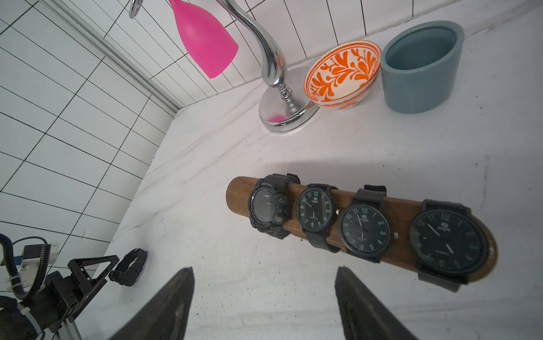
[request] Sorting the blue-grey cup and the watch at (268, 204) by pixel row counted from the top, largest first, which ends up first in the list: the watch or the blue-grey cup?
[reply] the watch
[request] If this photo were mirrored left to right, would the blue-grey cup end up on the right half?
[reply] no
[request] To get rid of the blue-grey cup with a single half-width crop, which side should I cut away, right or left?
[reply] right
